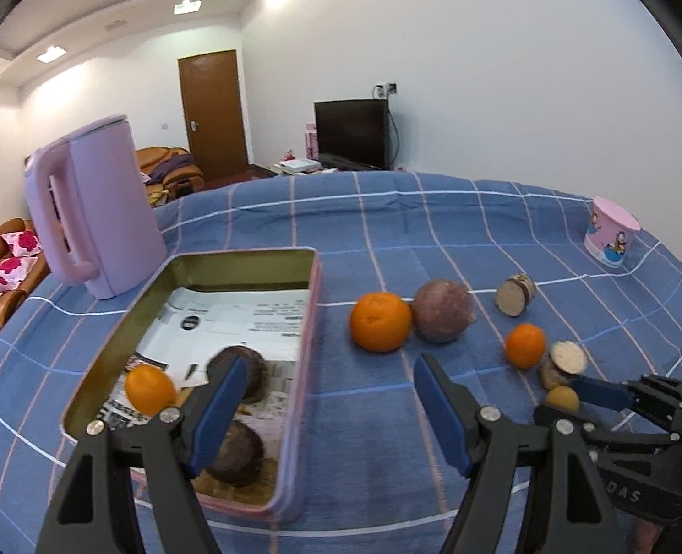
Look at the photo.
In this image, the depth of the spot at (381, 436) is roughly 14.5 centimeters.
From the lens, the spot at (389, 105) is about 146.0 centimeters away.
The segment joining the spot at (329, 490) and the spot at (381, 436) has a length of 4.5 centimeters.
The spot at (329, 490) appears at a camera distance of 11.8 centimeters.
